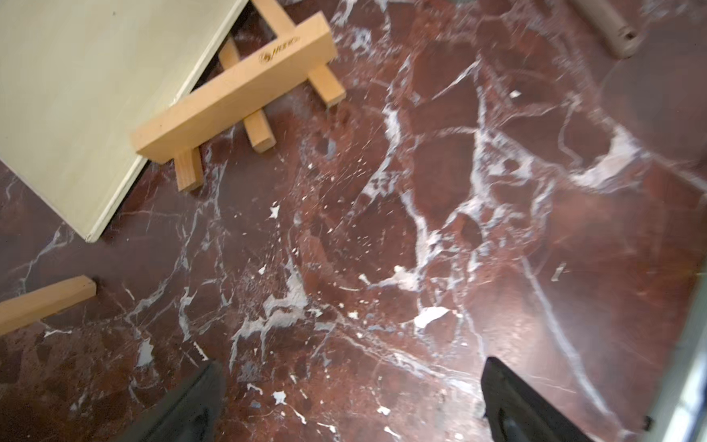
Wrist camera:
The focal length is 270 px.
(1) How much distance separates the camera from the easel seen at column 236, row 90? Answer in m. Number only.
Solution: 0.223
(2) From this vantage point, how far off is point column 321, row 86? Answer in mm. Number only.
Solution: 239
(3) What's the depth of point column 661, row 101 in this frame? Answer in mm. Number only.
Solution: 233
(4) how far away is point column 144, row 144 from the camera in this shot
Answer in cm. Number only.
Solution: 23.0
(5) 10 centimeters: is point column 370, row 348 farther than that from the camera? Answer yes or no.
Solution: Yes
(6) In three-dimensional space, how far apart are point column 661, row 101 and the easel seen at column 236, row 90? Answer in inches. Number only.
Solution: 14.3
